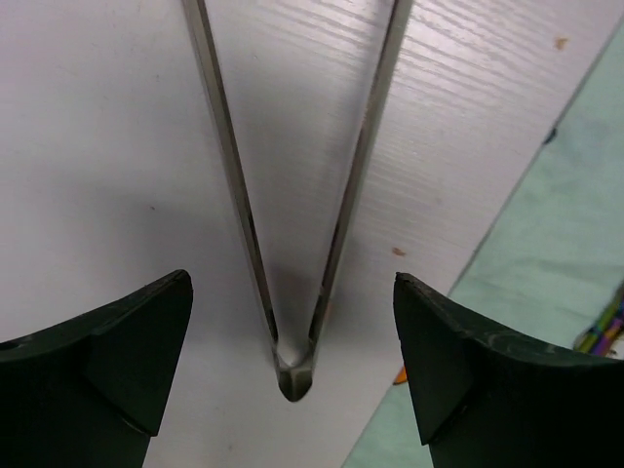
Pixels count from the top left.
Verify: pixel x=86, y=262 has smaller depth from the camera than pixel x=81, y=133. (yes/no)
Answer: No.
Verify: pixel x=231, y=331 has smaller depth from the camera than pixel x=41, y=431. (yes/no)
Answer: No.
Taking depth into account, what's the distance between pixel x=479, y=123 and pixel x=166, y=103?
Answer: About 5.1 inches.
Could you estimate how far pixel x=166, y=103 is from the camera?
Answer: About 6.2 inches.
